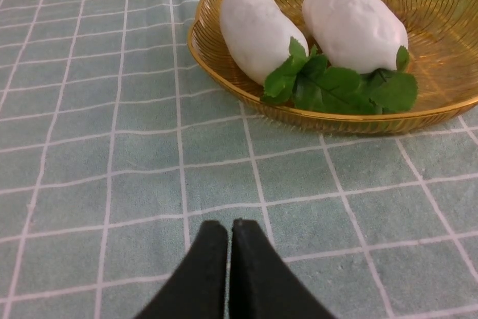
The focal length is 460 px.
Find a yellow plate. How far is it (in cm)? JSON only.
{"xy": [469, 46], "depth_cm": 36.8}
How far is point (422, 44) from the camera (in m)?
0.386
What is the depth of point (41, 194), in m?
0.301
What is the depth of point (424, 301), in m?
0.225
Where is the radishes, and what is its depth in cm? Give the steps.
Position in the image: (258, 31)
Edges: (229, 53), (281, 11)
Size in pixels = sqrt((281 - 229)^2 + (53 - 11)^2) = 67 px
Real size: about 4.8 cm
Distance = focal length * real size / size in pixels = 460 * 4.8 / 67 = 33.0 cm
